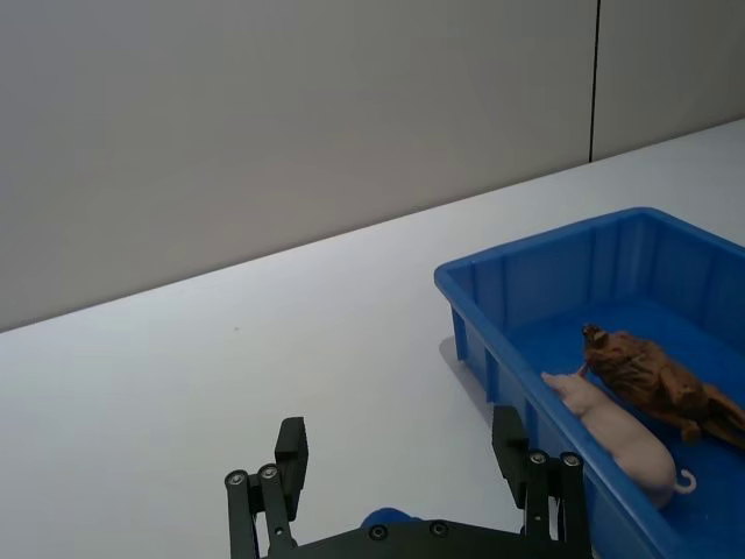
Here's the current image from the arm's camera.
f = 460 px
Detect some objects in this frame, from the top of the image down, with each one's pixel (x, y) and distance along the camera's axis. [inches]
blue plastic bin: [520, 309], 12.9 in
brown toy animal: [637, 370], 9.3 in
pink toy pig: [634, 448], 8.4 in

